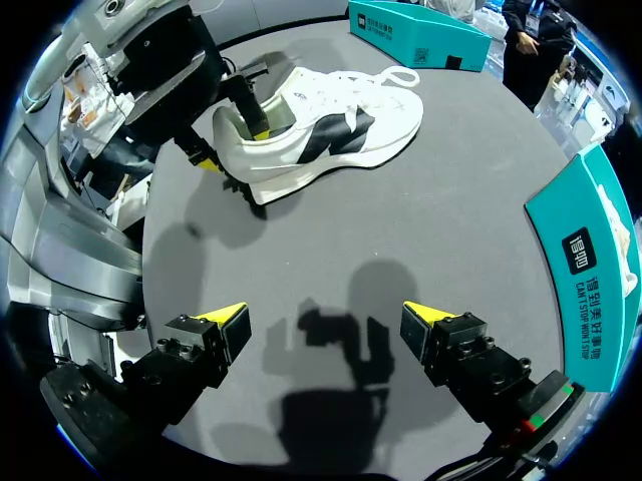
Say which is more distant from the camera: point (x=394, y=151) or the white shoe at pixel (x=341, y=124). Point (x=394, y=151).
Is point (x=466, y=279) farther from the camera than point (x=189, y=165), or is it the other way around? Point (x=189, y=165).
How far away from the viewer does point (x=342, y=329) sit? 201 mm.
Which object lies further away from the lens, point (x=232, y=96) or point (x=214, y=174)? Point (x=214, y=174).
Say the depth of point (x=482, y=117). 297 mm.
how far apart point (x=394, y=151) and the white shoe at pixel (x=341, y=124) 90 mm.
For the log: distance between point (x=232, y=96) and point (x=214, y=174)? 171 mm.
